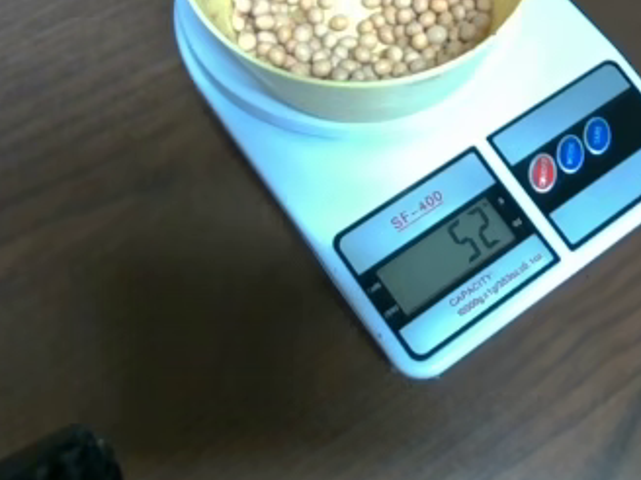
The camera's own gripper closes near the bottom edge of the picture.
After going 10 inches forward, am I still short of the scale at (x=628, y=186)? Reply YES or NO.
NO.
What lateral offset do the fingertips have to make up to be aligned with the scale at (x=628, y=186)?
Right 3 inches.
